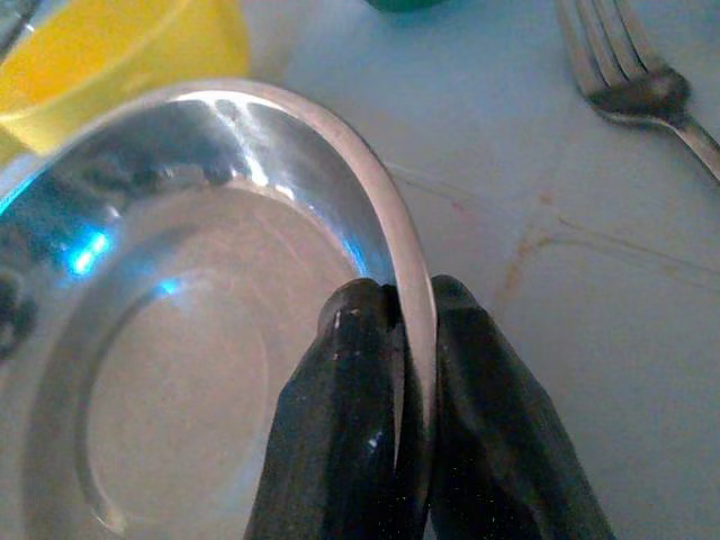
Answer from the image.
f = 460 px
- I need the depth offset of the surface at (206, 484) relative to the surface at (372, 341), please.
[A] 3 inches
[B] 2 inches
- [B]
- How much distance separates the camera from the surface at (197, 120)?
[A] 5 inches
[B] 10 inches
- [A]
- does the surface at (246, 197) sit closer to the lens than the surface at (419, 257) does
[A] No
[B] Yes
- [A]
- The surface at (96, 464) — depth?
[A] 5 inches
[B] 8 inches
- [A]
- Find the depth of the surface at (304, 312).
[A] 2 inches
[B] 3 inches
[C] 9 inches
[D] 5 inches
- [D]
